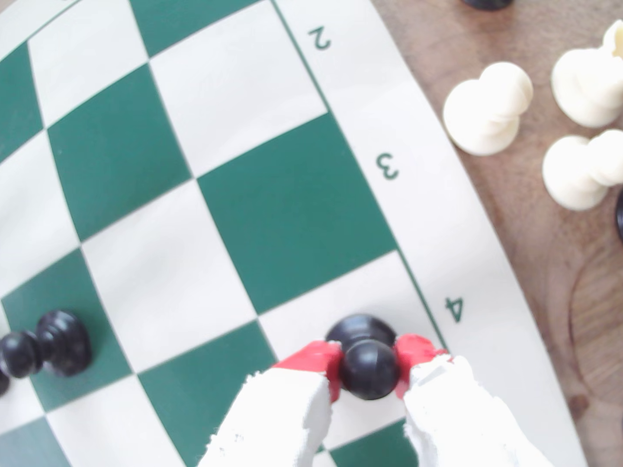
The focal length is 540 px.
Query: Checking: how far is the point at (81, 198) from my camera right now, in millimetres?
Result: Roughly 132 mm
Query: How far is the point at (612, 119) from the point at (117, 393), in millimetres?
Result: Roughly 150 mm
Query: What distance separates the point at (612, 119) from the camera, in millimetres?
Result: Roughly 117 mm
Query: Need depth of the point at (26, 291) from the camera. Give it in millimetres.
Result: Roughly 132 mm
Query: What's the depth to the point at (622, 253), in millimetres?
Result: Roughly 120 mm
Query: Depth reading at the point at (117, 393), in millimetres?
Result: Roughly 128 mm
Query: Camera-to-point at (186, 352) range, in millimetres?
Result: Roughly 127 mm
